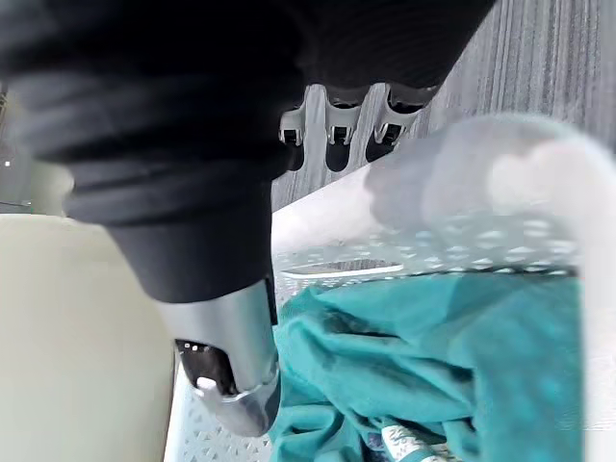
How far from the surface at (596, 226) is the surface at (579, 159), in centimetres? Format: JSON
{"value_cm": 1.9}
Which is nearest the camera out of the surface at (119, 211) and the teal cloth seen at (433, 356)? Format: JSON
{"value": "surface at (119, 211)"}
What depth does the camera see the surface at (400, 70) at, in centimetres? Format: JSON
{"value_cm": 6.8}
